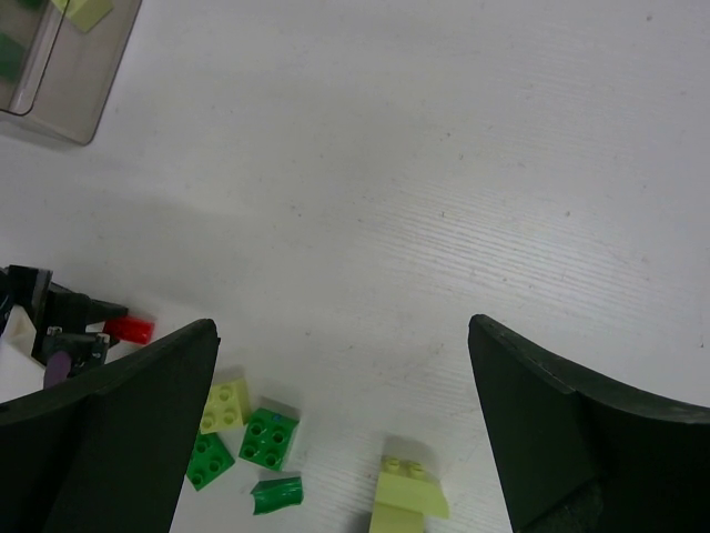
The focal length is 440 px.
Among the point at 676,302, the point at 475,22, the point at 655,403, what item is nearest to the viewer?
the point at 655,403

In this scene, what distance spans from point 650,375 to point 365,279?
0.673 ft

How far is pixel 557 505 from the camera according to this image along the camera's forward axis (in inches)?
3.28

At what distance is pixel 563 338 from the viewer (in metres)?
0.302

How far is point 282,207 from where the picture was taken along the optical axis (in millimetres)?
328

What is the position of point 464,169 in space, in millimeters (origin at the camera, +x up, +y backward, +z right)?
(73, -317, 78)

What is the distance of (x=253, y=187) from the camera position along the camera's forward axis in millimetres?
332

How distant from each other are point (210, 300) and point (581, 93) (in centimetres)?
31.1

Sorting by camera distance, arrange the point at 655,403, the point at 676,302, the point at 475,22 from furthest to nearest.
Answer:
the point at 475,22 → the point at 676,302 → the point at 655,403

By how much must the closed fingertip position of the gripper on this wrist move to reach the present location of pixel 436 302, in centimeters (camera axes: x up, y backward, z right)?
(-0.4, -16.3, 6.2)

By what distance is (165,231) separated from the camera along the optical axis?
0.336 m

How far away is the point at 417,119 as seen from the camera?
0.323m

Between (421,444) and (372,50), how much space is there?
29.1cm

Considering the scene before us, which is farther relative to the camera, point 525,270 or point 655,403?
point 525,270

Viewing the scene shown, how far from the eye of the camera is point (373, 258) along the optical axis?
12.55 inches

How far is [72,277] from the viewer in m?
0.341

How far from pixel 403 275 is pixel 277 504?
0.181 meters

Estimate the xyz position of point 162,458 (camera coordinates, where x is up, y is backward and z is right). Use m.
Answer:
(-0.047, -0.108, -0.048)

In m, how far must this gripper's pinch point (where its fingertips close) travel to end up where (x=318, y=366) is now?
0.177

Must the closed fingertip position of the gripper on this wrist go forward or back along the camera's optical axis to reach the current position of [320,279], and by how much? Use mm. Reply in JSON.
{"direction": "forward", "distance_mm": 172}

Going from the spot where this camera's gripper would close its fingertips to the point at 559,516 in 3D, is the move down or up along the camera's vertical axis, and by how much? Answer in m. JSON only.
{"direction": "down", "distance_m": 0.028}

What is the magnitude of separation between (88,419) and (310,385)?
0.804 ft

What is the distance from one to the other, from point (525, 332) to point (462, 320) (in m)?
0.044

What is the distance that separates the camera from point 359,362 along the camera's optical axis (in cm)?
31.4

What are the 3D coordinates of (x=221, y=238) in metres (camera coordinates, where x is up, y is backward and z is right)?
(0.024, -0.331, -0.103)

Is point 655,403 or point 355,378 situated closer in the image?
point 655,403

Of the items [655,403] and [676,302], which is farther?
[676,302]
